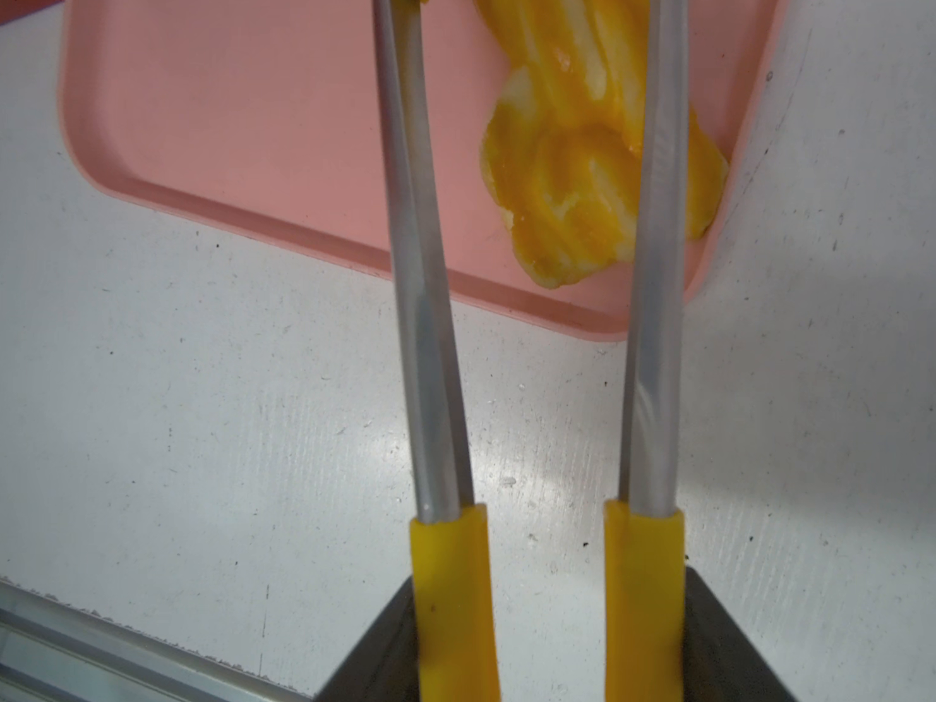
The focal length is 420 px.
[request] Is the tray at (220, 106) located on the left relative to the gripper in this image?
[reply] yes
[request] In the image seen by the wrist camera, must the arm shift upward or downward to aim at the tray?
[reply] up
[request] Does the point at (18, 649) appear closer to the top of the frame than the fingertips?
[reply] no
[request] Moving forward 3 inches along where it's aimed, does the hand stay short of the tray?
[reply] yes
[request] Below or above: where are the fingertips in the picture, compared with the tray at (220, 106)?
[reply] below
